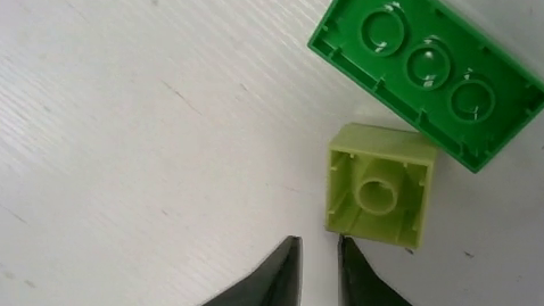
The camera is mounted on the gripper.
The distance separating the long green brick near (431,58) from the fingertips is 6.9cm.
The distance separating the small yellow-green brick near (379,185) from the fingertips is 2.9cm.
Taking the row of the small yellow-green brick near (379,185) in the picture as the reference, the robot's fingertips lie below it.
